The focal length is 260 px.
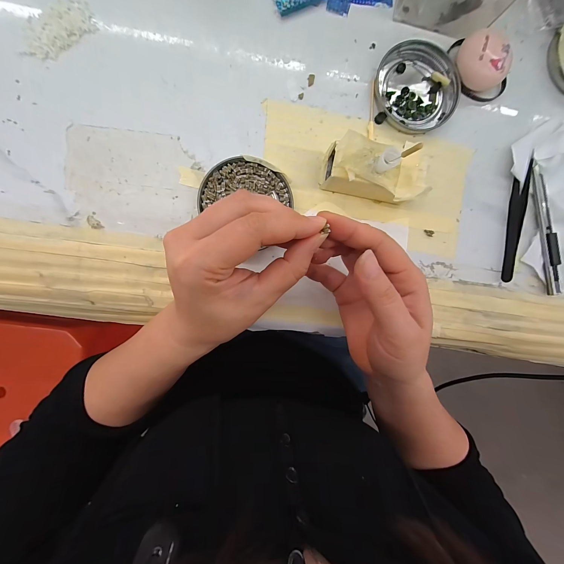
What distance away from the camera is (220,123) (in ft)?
0.75

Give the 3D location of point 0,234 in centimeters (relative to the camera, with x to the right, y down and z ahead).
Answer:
(-22.8, -3.8, 20.8)

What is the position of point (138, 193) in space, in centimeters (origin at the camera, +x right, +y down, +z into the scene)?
(-12.4, -7.6, 22.1)

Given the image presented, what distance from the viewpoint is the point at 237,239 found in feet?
0.43

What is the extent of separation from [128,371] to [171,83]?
24.7cm

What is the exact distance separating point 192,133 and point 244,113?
1.95 inches

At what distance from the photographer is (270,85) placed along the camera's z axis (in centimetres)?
22.9

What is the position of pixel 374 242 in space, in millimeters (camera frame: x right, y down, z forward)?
(59, -26, 166)

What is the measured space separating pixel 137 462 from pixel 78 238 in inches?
7.07

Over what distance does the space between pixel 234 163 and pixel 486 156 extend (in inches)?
9.57

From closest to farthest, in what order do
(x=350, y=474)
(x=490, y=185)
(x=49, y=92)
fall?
(x=350, y=474) < (x=49, y=92) < (x=490, y=185)

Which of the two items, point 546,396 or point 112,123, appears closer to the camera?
point 112,123

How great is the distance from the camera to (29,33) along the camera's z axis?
0.678ft

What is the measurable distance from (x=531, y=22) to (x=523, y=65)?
0.04 metres

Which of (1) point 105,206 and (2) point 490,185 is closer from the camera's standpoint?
(1) point 105,206

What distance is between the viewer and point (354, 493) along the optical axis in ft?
0.56

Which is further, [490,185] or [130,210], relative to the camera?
[490,185]

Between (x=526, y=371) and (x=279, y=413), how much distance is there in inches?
53.46

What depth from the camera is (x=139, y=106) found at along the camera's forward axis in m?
0.22

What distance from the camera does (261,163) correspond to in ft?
0.72

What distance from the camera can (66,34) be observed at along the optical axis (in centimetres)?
20.9

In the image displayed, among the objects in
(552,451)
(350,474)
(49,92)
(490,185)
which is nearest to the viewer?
(350,474)

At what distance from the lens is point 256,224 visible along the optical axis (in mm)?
131
